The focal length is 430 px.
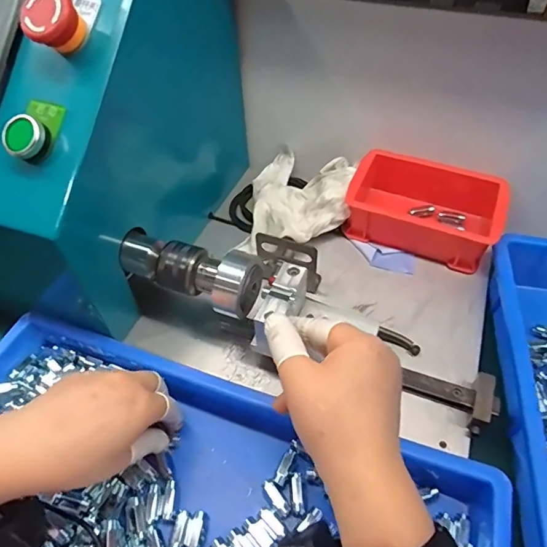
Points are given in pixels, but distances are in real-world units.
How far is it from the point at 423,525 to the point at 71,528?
0.814 feet

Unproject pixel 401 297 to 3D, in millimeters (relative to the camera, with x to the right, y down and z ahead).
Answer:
(124, 24, 421)

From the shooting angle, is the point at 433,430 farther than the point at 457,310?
No

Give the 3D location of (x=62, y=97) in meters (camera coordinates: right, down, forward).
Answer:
(-0.151, -0.126, 0.310)

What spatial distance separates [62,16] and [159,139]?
0.709 ft

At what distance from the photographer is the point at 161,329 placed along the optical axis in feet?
1.349

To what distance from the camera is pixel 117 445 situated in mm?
282

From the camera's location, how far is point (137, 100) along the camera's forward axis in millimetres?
449

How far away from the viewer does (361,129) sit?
0.494 metres

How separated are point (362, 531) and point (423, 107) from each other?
403 mm

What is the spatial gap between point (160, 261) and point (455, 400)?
259mm

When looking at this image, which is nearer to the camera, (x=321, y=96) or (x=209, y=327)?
(x=209, y=327)

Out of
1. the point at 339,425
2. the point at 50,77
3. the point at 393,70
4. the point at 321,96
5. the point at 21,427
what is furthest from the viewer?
the point at 321,96

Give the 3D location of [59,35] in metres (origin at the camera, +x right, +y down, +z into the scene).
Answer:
(-0.139, -0.155, 0.282)

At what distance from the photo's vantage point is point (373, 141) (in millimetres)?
500

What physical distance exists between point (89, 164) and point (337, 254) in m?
0.274

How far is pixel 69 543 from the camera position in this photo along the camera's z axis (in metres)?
0.307

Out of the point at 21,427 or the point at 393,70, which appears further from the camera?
the point at 393,70

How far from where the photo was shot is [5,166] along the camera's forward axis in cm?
31.3

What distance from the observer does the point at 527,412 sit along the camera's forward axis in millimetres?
321

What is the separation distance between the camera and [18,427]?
261 mm

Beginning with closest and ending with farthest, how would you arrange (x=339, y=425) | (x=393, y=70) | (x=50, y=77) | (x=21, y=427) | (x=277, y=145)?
(x=339, y=425)
(x=21, y=427)
(x=50, y=77)
(x=393, y=70)
(x=277, y=145)

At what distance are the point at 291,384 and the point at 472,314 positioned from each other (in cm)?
23.5
